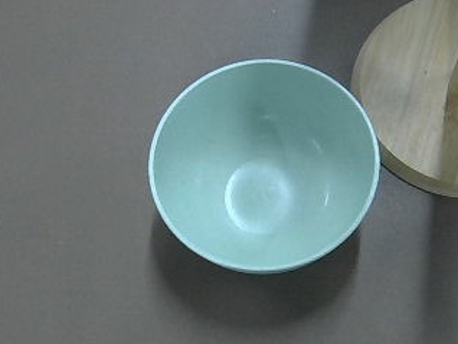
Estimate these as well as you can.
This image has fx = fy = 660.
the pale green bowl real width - 131 millimeters
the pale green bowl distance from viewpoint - 432 millimeters
